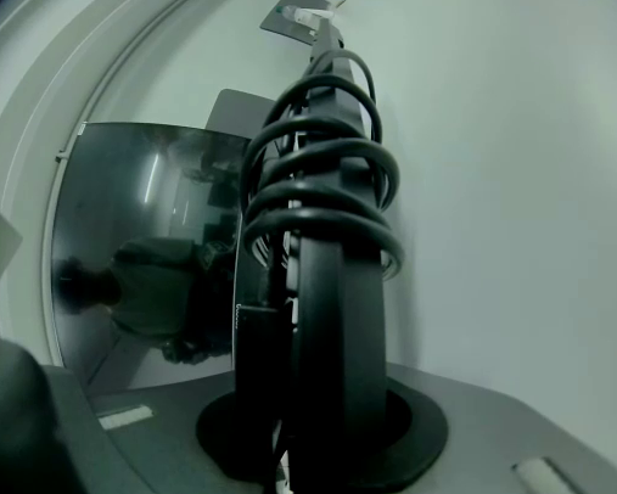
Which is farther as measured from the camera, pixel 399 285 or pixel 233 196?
pixel 233 196

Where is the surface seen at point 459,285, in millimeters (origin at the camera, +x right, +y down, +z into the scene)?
(89, 21, 87)

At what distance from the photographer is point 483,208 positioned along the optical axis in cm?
7.8

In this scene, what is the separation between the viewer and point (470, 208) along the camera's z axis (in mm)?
86

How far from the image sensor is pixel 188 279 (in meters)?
0.264

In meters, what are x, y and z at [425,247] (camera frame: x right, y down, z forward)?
(0.081, -0.001, 0.114)

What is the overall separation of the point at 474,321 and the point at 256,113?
604 mm

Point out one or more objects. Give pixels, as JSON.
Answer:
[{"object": "coiled black cable", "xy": [323, 179]}]

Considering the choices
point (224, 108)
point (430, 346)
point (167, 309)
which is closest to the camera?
point (430, 346)

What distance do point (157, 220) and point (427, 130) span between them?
357 millimetres

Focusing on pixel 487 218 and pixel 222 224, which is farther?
pixel 222 224

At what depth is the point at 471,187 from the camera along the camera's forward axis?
85 mm

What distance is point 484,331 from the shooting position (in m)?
0.066

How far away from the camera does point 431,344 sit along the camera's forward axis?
0.312ft

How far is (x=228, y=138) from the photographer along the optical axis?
294 millimetres

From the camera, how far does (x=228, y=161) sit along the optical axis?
0.966ft

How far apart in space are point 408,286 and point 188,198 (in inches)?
12.69

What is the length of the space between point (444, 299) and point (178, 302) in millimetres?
338
